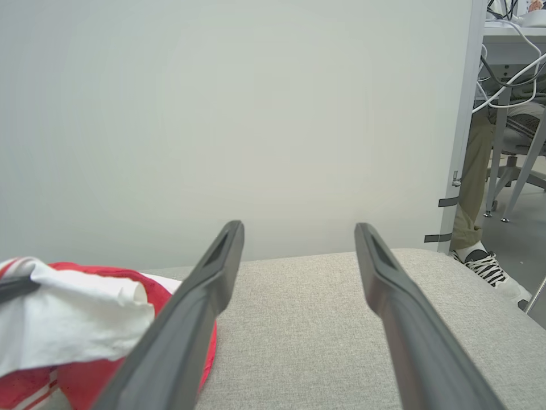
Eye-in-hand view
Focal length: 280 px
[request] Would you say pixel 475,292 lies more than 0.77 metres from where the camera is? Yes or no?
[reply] No.
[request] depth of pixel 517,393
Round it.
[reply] ~0.23 metres.
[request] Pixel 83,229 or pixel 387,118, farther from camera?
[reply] Pixel 83,229.
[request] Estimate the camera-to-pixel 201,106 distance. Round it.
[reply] ~0.58 metres.
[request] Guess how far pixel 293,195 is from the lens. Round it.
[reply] ~0.64 metres.
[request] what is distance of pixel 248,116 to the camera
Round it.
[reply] ~0.58 metres.
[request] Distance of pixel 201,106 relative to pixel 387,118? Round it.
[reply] ~0.39 metres.
